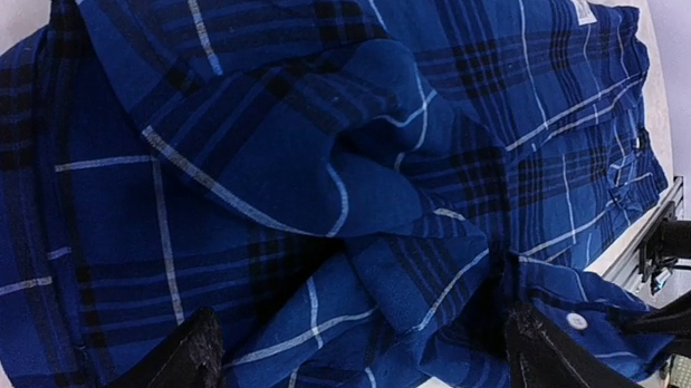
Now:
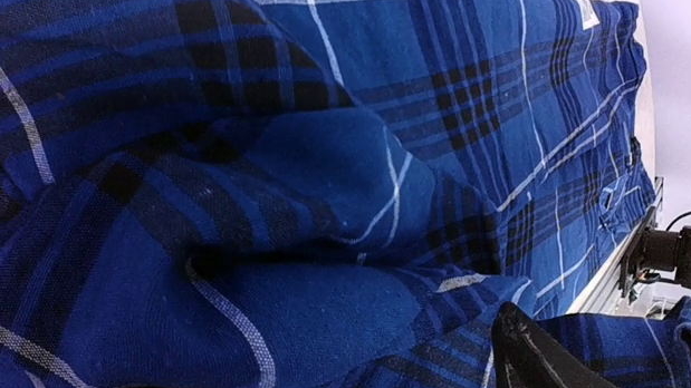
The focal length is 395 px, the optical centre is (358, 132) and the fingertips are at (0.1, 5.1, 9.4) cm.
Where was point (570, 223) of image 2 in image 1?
[579, 187]
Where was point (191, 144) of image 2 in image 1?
[311, 63]
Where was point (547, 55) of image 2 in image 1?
[546, 42]
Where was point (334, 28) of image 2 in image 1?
[384, 12]
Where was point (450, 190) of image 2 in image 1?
[466, 124]
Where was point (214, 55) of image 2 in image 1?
[328, 11]
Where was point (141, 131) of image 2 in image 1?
[281, 55]
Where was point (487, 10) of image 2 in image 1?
[492, 5]
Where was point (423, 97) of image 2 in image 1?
[446, 61]
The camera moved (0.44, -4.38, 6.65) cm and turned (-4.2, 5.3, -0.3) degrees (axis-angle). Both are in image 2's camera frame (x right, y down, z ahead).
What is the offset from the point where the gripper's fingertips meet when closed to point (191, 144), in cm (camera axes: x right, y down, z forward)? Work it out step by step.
In image 1: (311, 63)
Lens distortion: small
With the camera's turn undone = (311, 63) rotated by (4.2, -5.3, 0.3) degrees = (273, 31)
Shift in y = 31 - 144 = -113 px
Pixels from centre = 31 - 132 = -101 px
Depth = (focal length * move down - pixels from centre * move ahead) / shift = (395 * (-4.38) - (-101) * 6.65) / (-113) = (-1730.1 - (-671.65)) / (-113) = -1058.45 / (-113) = 9.4 cm
Right of the camera ≈ -4.2 cm
Down from the camera ≈ 0.3 cm
From the fingertips = (right, down, depth) - fingertips = (-4.2, 0.3, 9.4) - (0.1, 5.1, 9.4) = (-4.3, -4.8, 0.0) cm
Would the fingertips close on that exact spot? no
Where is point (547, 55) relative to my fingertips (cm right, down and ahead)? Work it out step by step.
In image 1: (546, 42)
Lens distortion: too large to triangulate
Depth by eye ≈ 22.6 cm
Right of the camera ≈ 11.9 cm
Down from the camera ≈ -4.9 cm
From the fingertips = (right, down, depth) - fingertips = (11.9, -4.9, 22.6) - (0.1, 5.1, 9.4) = (11.8, -10.0, 13.2) cm
Would the fingertips close on that exact spot? no
